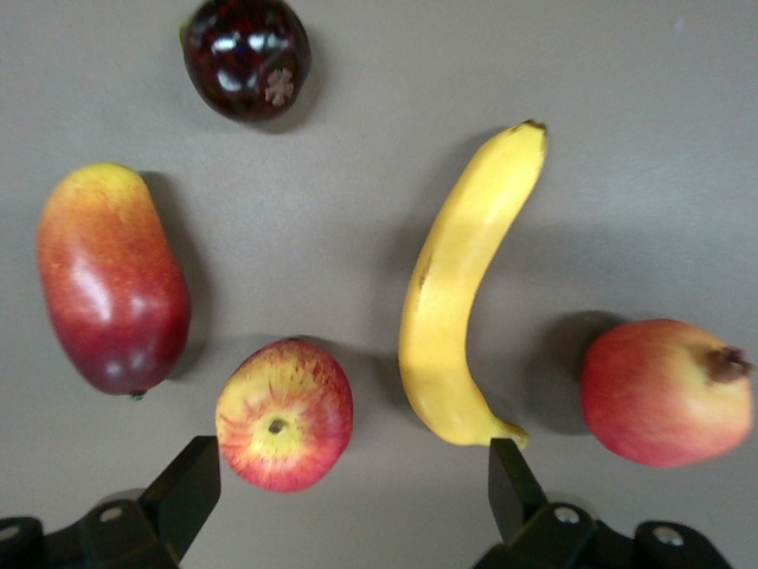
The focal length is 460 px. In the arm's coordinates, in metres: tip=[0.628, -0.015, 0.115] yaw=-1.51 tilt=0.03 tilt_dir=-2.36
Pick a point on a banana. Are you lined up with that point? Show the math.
Banana: pixel (456, 296)
Where the gripper would land: (362, 368)
Error right in the image ≈ 0.051 m
Error up in the image ≈ 0.049 m
Image right, in the arm's axes = (cos(yaw), sin(yaw)) = (cos(-1.51), sin(-1.51)) = (0.061, -0.998)
Image up, in the arm's axes = (-sin(yaw), cos(yaw)) = (0.998, 0.061)
Move = error right × image right + error up × image up = 0.051 × (0.061, -0.998) + 0.049 × (0.998, 0.061) = (0.052, -0.048) m
Target = tip + move = (0.628, -0.015) + (0.052, -0.048) = (0.680, -0.063) m
Distance to move = √(0.052² + (-0.048)²) = 0.071 m
Lined up (within 0.02 m)? 0.071 ≥ 0.02, so no
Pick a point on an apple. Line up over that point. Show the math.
Apple: pixel (284, 415)
Where the gripper would land: (362, 368)
Error right in the image ≈ -0.037 m
Error up in the image ≈ -0.006 m
Image right, in the arm's axes = (cos(yaw), sin(yaw)) = (cos(-1.51), sin(-1.51)) = (0.061, -0.998)
Image up, in the arm's axes = (-sin(yaw), cos(yaw)) = (0.998, 0.061)
Move = error right × image right + error up × image up = -0.037 × (0.061, -0.998) + (-0.006) × (0.998, 0.061) = (-0.008, 0.037) m
Target = tip + move = (0.628, -0.015) + (-0.008, 0.037) = (0.620, 0.022) m
Distance to move = √((-0.008)² + 0.037²) = 0.038 m
Lined up before the move (within 0.02 m)? 0.038 ≥ 0.02, so no
